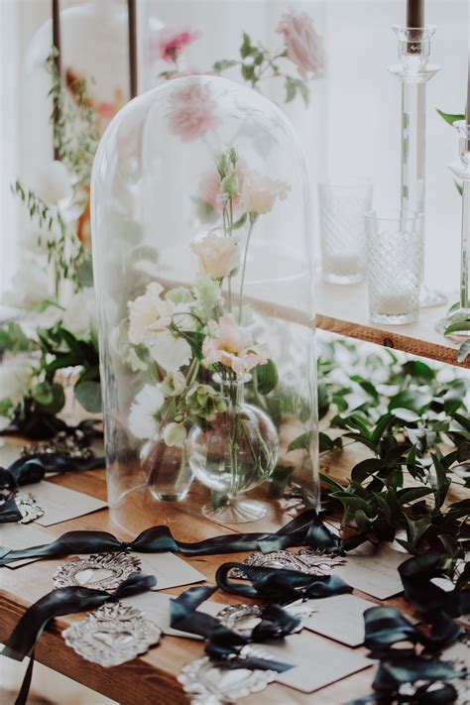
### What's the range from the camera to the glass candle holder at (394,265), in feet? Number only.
4.9

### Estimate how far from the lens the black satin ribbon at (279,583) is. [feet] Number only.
4.4

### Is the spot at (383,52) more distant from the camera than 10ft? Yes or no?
no

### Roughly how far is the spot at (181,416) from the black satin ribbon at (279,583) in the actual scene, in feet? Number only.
0.7

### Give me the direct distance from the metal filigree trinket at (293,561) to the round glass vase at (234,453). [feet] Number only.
0.4

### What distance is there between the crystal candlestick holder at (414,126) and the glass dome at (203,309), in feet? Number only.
0.9

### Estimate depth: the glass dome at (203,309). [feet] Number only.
4.7

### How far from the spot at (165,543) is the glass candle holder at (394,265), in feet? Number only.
1.1

